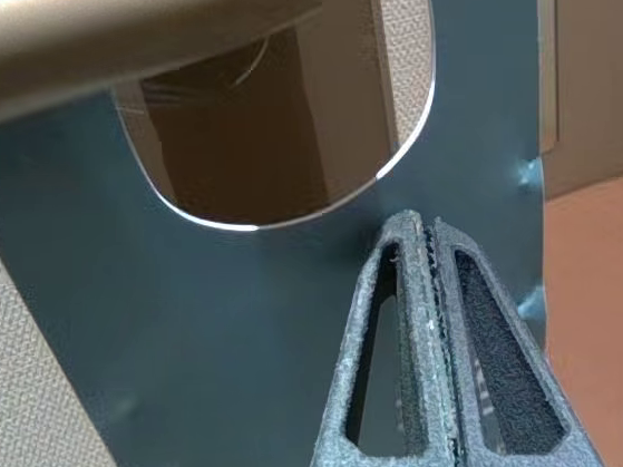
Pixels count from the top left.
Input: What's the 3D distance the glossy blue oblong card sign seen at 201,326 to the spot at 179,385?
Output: 1.2 cm.
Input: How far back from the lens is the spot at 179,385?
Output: 11.9 cm.
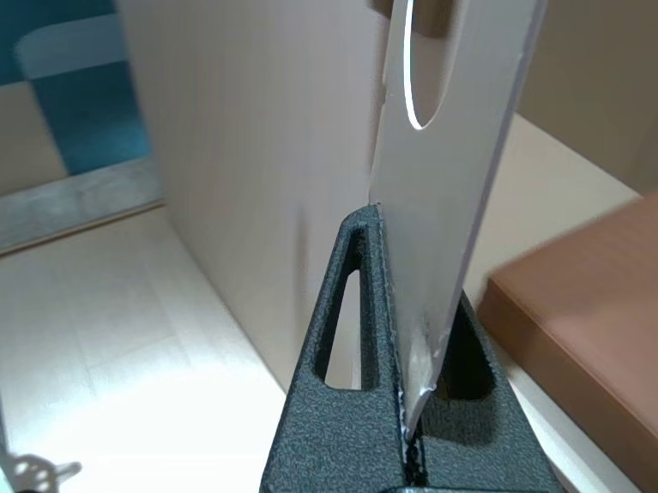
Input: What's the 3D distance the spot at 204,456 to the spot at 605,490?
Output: 67.3 cm.
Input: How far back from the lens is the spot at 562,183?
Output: 88.3 cm.
